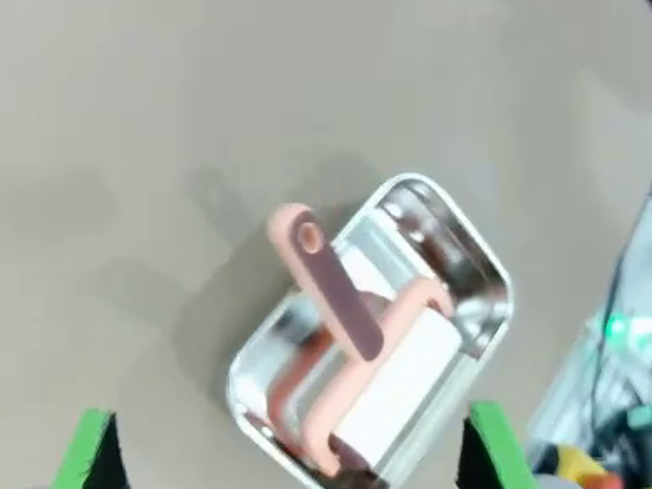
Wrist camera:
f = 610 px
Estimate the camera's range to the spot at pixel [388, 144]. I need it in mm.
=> Approx. 423 millimeters
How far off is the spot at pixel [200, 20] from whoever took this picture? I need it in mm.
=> Approx. 368 millimeters
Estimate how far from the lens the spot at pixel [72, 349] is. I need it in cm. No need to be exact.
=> Approx. 31 centimeters
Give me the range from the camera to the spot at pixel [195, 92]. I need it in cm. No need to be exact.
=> Approx. 36 centimeters
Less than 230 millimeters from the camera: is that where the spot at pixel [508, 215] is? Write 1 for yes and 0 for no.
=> 0
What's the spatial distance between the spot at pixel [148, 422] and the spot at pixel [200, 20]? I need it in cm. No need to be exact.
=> Approx. 25 centimeters
